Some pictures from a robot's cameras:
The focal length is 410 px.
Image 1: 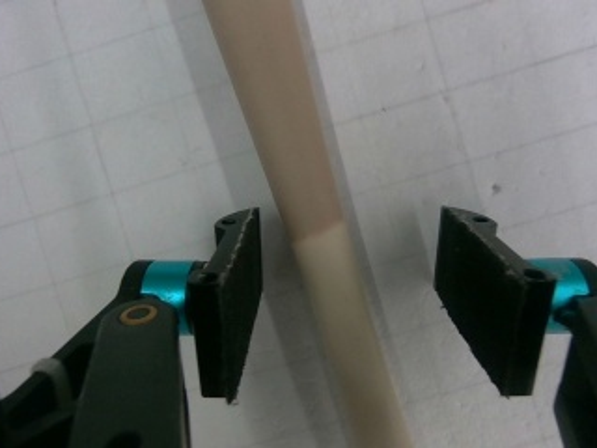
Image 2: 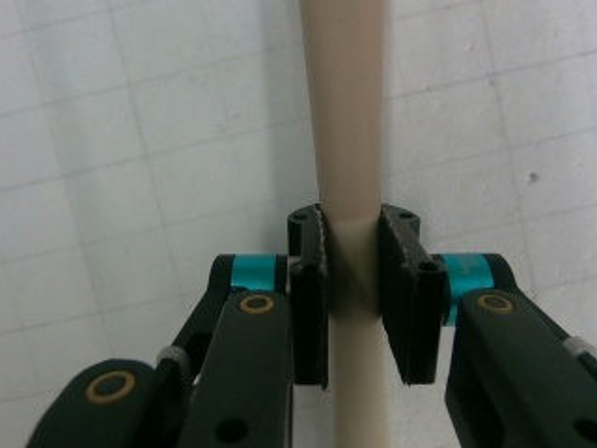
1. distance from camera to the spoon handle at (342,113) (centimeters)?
8.3
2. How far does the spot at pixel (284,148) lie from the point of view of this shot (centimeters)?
10.9
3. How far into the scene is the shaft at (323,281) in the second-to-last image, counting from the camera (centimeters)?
9.8
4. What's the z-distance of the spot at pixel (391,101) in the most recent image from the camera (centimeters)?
10.7
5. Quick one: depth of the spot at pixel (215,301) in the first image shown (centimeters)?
6.3
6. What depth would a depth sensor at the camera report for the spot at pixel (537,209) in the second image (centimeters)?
10.7
